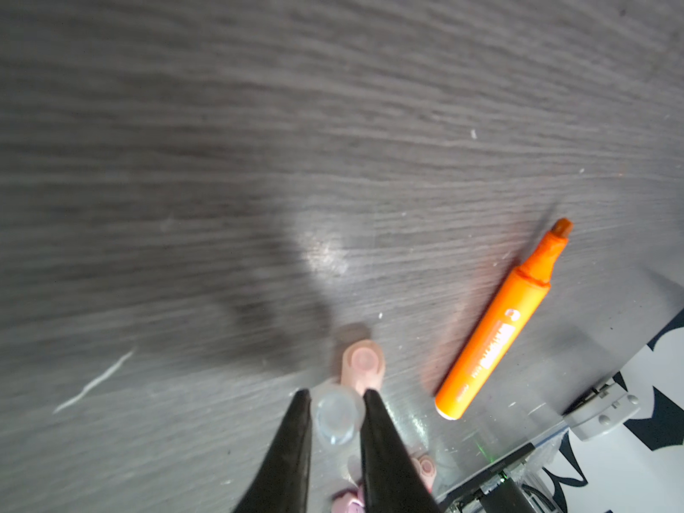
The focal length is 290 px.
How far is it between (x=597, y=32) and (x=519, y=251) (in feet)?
0.24

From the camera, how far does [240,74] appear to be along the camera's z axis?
4.8cm

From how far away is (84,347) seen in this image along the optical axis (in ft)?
0.21

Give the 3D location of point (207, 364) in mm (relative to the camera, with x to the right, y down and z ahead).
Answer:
(-39, 29, 83)

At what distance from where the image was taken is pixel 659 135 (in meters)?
0.12

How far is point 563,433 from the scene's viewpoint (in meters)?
0.62

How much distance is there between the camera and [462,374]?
0.512 ft

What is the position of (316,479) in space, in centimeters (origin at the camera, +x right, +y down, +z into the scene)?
(-1.5, 12.2, 17.2)

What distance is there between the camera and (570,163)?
106mm

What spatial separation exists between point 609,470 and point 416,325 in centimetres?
80.4

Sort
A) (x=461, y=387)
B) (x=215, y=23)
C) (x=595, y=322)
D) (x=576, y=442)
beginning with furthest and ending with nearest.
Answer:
1. (x=576, y=442)
2. (x=595, y=322)
3. (x=461, y=387)
4. (x=215, y=23)

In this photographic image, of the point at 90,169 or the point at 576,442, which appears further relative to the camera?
the point at 576,442

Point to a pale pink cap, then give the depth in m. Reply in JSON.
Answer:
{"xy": [362, 364], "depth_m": 0.104}

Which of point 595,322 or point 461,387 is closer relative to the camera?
point 461,387

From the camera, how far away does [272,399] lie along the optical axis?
0.11 m

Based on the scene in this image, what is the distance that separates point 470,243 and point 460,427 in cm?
21.2

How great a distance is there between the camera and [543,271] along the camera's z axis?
0.392 ft

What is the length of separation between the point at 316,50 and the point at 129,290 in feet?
0.20
